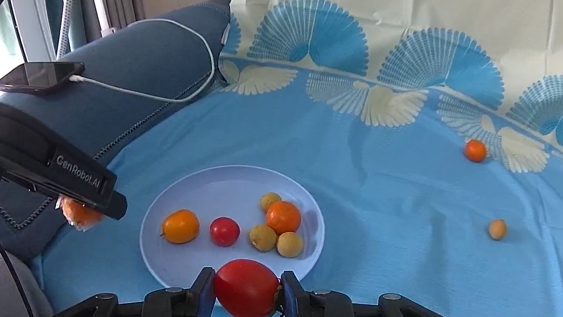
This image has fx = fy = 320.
If both were the same real size, which would look smaller in the photo: the red tomato at pixel (x=246, y=286) or the orange tomato at pixel (x=284, y=217)? the orange tomato
Taking the top-left corner as the origin, which would have the minimum y pixel coordinate, the small tan round fruit at pixel (x=290, y=244) or the small yellow fruit at pixel (x=272, y=196)? the small yellow fruit
If the items were listed from top to bottom as they appear in the image, would the red tomato at pixel (x=246, y=286) come after the orange tomato at pixel (x=284, y=217)? yes
For which would a laser rangefinder at the camera measure a shorter light flight time: the orange tomato at pixel (x=284, y=217) or the red tomato at pixel (x=246, y=286)? the red tomato
